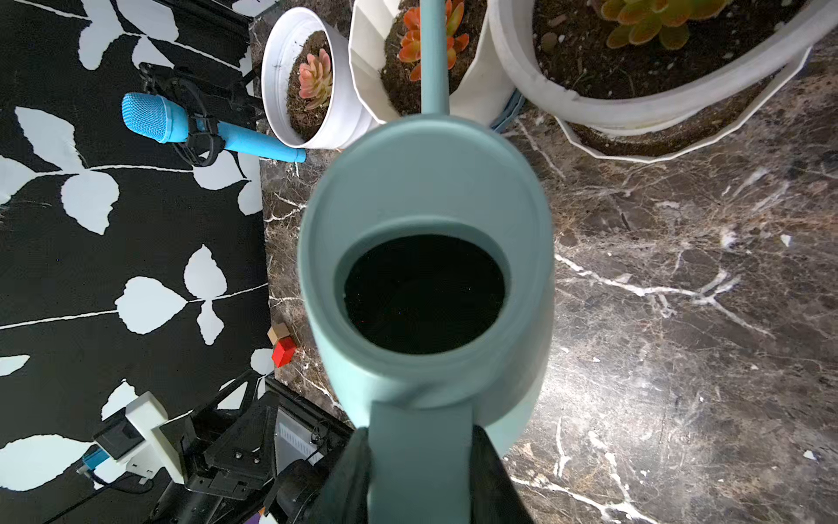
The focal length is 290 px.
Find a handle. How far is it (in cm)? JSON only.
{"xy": [400, 494], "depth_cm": 6.9}
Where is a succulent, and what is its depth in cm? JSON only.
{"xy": [315, 71], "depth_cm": 33.3}
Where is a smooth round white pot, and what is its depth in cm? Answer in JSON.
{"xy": [347, 122], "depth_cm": 33.5}
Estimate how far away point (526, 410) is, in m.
0.102
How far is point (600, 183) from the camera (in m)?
0.279
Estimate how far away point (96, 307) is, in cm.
48.8
